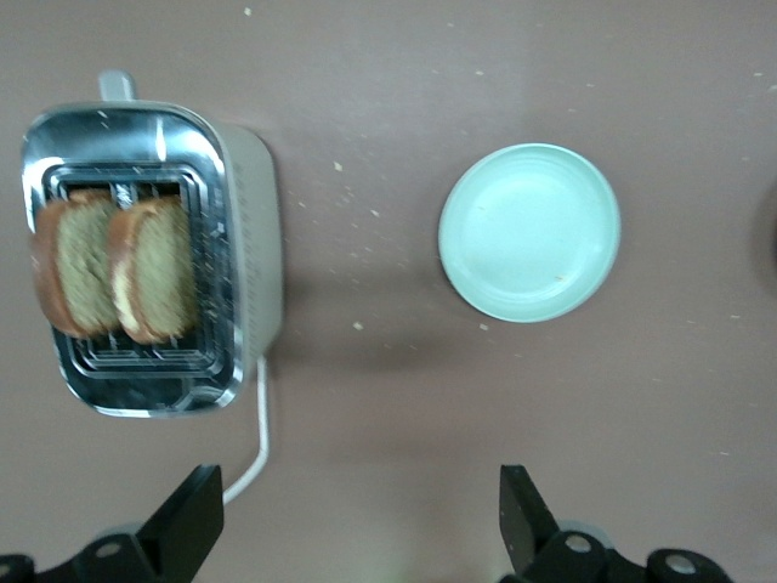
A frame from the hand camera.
1. Pulling the toaster toward the side edge of the photo it's closest to: right or left?
left
2. If a hand at the photo's centre reaches for the toaster, does it go right or left?
left
